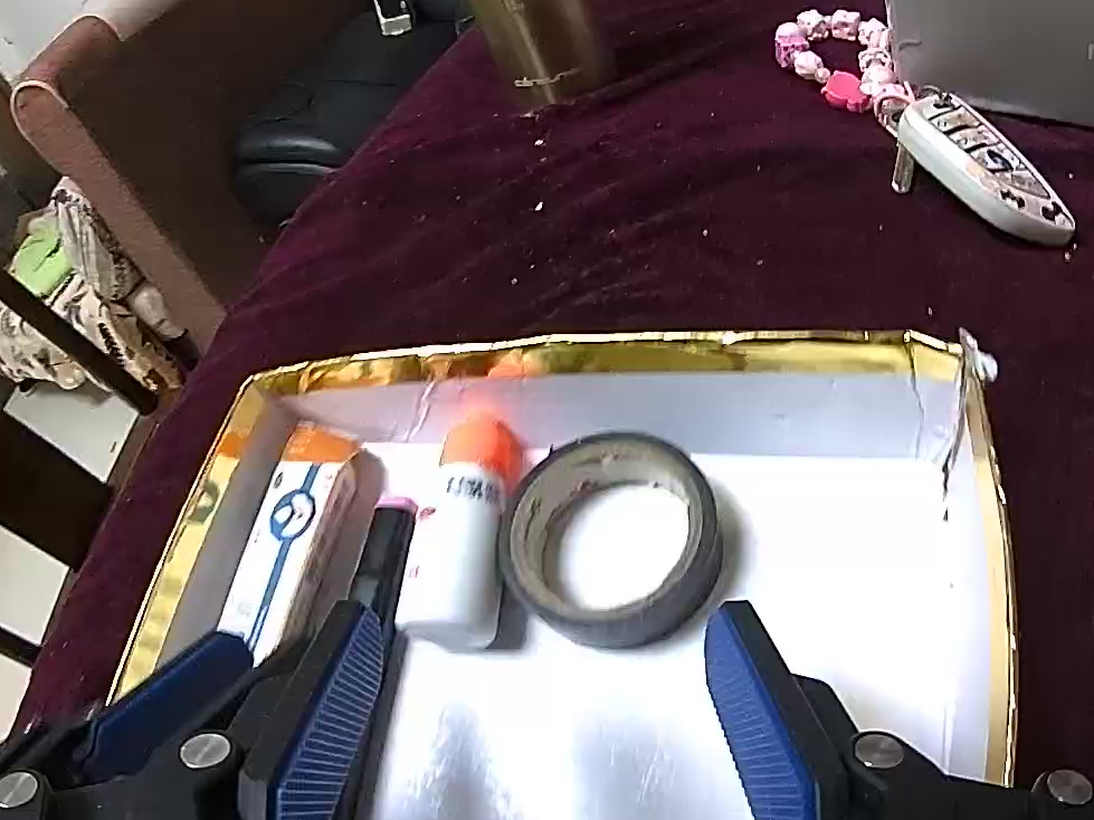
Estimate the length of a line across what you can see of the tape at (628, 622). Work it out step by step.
Real size ≈ 5.7 cm
Edge pixels: (540, 620), (690, 458)
Size in pixels = sqrt((690 - 540)^2 + (620 - 458)^2) = 221 px
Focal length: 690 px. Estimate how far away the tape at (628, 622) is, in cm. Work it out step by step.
Depth = focal length * real size / size in pixels = 690 * 5.7 / 221 = 17.8 cm
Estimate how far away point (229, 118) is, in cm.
108.6
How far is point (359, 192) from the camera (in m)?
0.34
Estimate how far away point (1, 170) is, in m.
2.11
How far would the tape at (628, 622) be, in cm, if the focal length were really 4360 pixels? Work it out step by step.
Depth = focal length * real size / size in pixels = 4360 * 5.7 / 221 = 112.5 cm
